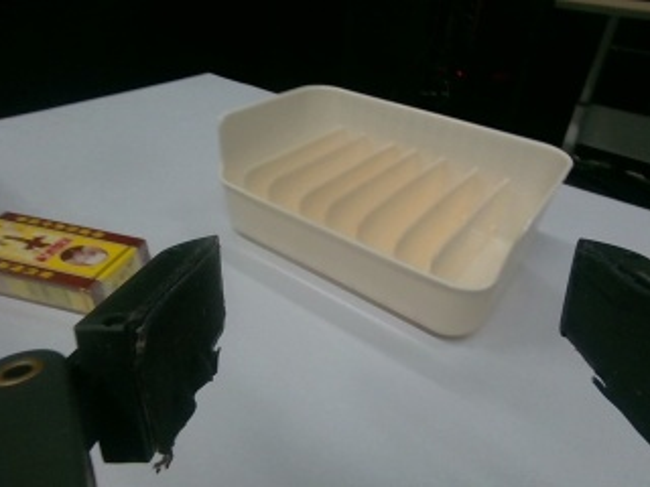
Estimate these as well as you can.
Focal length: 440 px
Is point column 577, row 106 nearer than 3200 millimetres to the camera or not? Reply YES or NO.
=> YES.
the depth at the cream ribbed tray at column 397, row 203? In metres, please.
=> 0.313
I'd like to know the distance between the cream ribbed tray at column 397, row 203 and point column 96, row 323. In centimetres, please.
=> 26.4
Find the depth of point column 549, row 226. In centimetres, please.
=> 39.4
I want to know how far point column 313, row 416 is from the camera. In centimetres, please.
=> 23.5
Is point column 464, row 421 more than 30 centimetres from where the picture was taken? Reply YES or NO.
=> NO.
